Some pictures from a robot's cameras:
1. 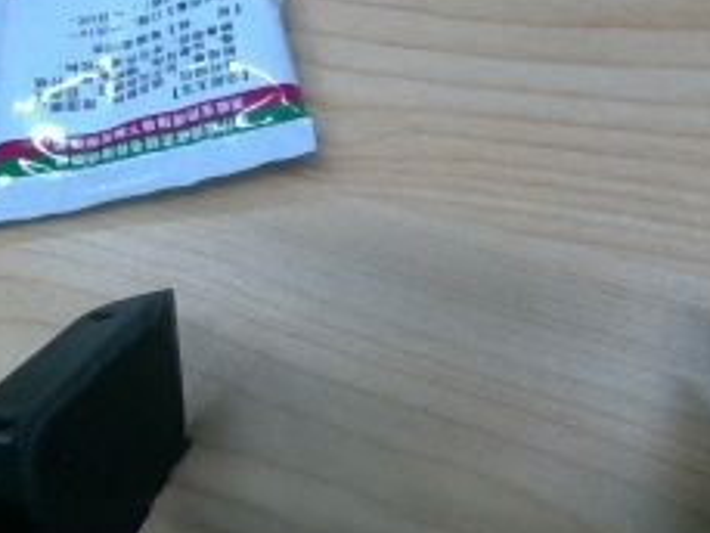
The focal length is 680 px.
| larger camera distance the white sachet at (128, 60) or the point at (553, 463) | The white sachet at (128, 60). |
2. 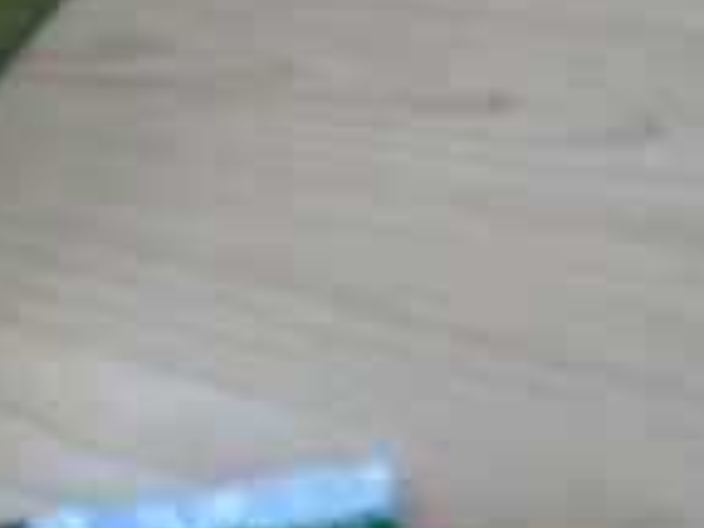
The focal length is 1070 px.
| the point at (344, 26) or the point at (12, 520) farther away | The point at (344, 26). |
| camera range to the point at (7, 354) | 7.7 inches. |
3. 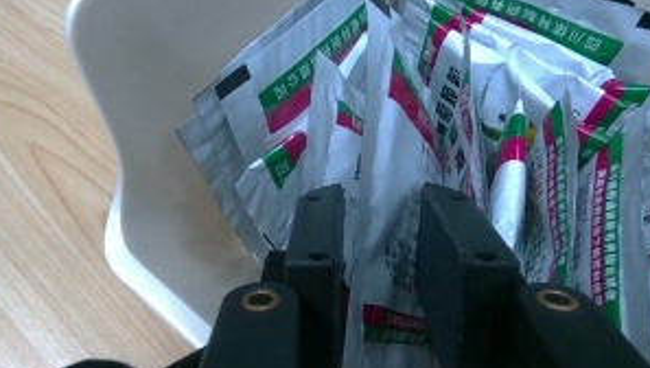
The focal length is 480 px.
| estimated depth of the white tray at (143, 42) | 4.0 inches. |
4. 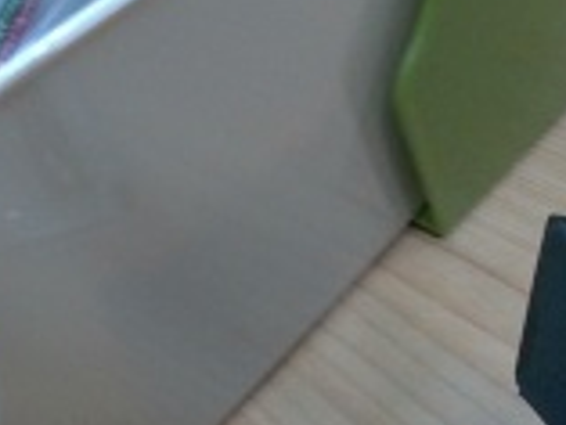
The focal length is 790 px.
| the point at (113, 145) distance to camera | 3.9 inches. |
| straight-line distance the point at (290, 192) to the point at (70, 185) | 2.3 inches. |
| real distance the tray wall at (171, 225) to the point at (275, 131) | 1.0 inches. |
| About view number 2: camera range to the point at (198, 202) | 8.8 inches. |
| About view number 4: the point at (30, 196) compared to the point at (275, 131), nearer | The point at (30, 196). |
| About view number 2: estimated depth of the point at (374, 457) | 7.1 inches. |
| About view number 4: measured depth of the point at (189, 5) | 3.8 inches. |
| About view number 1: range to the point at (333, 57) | 5.5 inches. |
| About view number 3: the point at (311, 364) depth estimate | 3.0 inches. |
